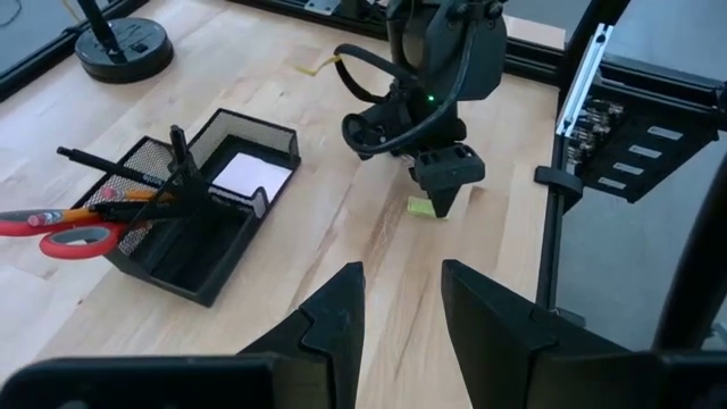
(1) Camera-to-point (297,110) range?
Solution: Close to 0.519 m.
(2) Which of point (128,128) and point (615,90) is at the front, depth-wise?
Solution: The closer one is point (128,128).
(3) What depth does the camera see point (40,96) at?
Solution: Approximately 0.510 m.
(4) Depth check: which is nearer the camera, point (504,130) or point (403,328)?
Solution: Point (403,328) is closer.
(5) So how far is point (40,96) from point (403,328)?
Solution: Approximately 0.585 m.
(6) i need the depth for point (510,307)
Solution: 0.073 m, roughly.
